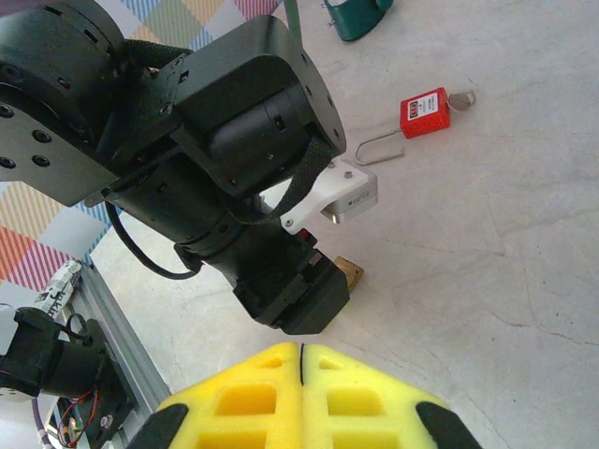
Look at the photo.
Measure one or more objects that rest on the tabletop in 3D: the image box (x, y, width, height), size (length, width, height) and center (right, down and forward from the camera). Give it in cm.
- red padlock: [400, 87, 50, 51], [4.6, 3.6, 2.1], [13.0, -11.0, 37.5] cm

